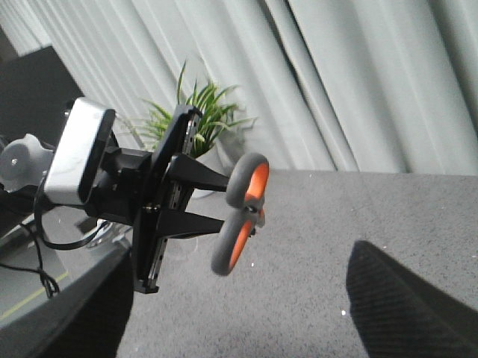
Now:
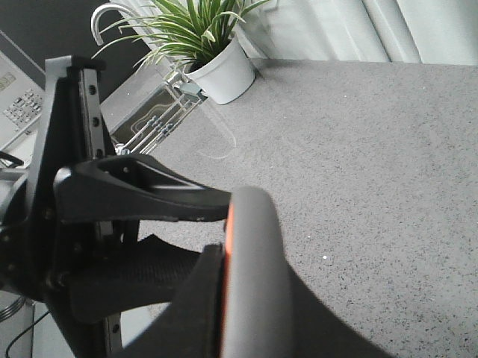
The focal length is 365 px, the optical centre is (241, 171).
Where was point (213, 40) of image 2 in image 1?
[198, 144]
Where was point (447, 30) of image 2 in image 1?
[375, 147]
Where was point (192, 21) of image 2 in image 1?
hidden
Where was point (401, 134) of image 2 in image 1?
[346, 214]
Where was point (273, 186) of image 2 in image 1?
[244, 252]
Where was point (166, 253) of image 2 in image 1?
moved
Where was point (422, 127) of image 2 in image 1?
[361, 210]
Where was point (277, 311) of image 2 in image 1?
on the gripper
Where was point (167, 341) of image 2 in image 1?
on the gripper
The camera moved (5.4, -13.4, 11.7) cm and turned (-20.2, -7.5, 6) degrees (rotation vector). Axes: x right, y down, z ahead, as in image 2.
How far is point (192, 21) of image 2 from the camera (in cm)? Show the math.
Match in image 1: hidden, so can't triangulate
Depth by eye ≈ 94.6 cm
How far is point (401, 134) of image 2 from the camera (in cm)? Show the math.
Match in image 1: (346, 214)
Lens distortion: small
Corrected for the turn = (346, 214) rotated by (20.2, 7.5, -6) degrees = (401, 67)
Disparity in y = 67 − 134 = -67 px
Pixels from centre = 67 − 171 = -104 px
Depth = (focal length × move down − pixels from centre × move ahead) / disparity = (365 × (-13.4) − (-104) × 11.7) / (-67) = (-4891 − (-1216.8)) / (-67) = -3674.2 / (-67) = 54.8 cm
